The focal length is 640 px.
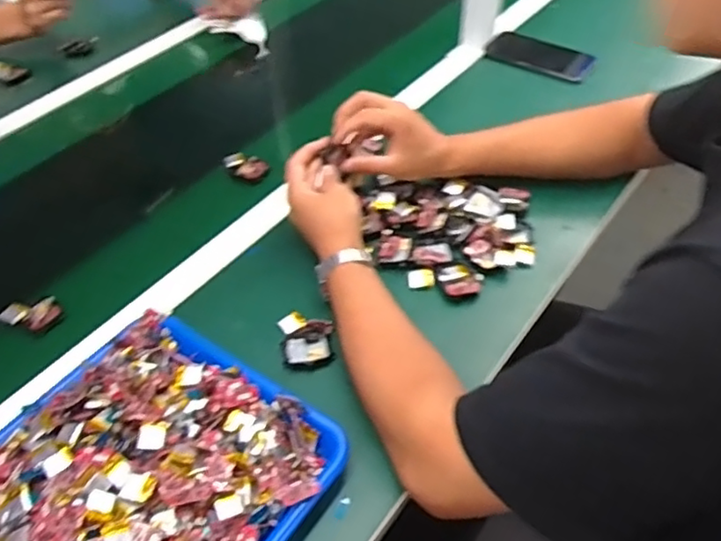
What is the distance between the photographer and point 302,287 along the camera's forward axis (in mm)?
660

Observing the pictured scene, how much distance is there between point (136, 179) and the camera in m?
1.111

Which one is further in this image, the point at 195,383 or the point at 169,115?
the point at 169,115

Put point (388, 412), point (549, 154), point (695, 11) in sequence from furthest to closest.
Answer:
point (549, 154)
point (388, 412)
point (695, 11)

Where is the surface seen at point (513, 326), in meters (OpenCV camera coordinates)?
(0.148, 0.054, 0.620)

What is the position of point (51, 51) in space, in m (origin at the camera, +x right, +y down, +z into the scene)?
(-0.541, -0.383, 1.091)

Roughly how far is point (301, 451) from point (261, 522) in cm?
6.9

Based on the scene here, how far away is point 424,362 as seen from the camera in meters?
0.513

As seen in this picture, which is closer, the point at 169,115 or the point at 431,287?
the point at 431,287

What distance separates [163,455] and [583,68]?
2.608 ft

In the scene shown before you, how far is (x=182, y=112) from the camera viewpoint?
3.643 feet

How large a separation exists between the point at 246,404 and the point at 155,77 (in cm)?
68.5

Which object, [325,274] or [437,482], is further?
[325,274]

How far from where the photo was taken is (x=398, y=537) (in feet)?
2.892

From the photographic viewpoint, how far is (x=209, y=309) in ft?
2.114

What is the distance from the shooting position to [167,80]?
1033 millimetres

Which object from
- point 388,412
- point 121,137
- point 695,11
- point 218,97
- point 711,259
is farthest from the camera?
point 218,97

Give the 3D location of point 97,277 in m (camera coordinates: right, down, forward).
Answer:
(-0.281, 0.007, 0.668)

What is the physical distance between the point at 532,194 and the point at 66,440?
0.550 meters

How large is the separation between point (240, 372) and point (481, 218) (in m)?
0.319

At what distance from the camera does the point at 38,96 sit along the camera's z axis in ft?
3.265

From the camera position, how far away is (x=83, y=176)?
0.993 metres

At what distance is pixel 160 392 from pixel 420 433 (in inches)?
8.66
